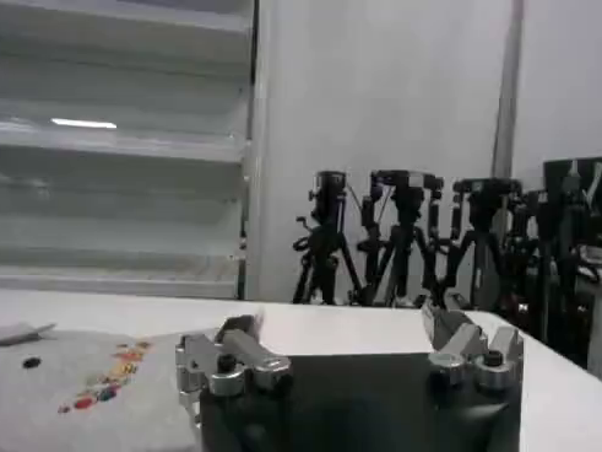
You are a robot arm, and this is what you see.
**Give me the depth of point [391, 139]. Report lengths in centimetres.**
172 centimetres

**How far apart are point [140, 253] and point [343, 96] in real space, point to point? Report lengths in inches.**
39 inches

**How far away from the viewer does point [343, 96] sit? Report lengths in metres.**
1.68 metres

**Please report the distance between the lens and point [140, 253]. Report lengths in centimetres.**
143 centimetres

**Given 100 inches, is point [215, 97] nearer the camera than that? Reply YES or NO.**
YES

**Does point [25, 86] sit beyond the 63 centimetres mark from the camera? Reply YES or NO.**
YES

